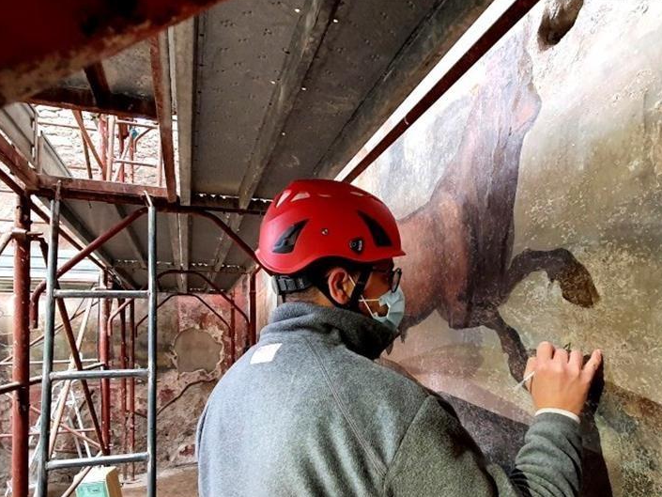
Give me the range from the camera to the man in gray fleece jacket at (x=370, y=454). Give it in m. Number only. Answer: 0.899
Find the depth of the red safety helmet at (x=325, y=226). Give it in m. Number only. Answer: 1.203
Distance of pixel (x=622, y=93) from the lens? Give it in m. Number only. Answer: 1.104
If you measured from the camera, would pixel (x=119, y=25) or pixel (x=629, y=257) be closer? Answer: pixel (x=119, y=25)
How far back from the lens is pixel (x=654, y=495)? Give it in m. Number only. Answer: 1.043
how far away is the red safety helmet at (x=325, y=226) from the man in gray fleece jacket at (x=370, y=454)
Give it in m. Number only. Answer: 0.513
